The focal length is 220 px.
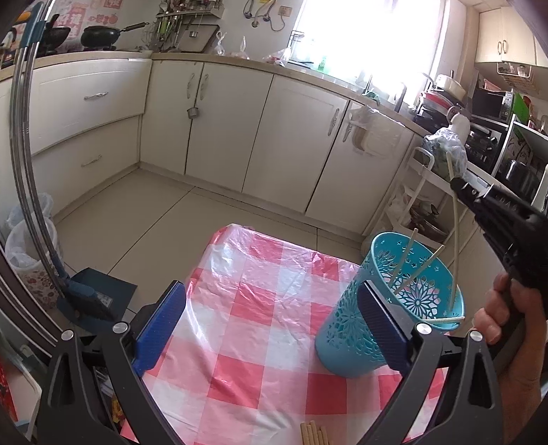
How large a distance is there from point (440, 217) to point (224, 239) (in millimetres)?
1185

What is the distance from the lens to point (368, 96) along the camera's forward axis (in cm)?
82.5

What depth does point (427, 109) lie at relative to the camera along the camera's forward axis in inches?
41.53

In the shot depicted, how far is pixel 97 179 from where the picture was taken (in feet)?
2.842

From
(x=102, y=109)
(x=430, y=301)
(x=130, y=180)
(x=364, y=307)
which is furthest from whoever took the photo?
(x=130, y=180)

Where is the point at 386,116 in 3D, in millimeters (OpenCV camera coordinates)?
(461, -431, 724)

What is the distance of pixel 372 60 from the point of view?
1099 millimetres

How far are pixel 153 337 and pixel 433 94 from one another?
1.585 meters

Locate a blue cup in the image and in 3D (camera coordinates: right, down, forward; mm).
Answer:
(349, 329), at (75, 106, 187)

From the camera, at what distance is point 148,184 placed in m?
1.139

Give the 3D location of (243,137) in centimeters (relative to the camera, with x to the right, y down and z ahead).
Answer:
(-15.5, -43.2, 103.1)

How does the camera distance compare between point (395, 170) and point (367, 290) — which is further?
point (395, 170)

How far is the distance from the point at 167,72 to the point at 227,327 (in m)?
1.237

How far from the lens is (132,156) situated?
3.635 ft

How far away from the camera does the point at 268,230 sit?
113.5 cm

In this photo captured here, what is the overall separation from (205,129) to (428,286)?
1140 mm

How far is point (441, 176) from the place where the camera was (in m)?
0.697

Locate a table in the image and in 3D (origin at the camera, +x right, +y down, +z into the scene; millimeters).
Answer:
(258, 331), at (-19, 137, 247)
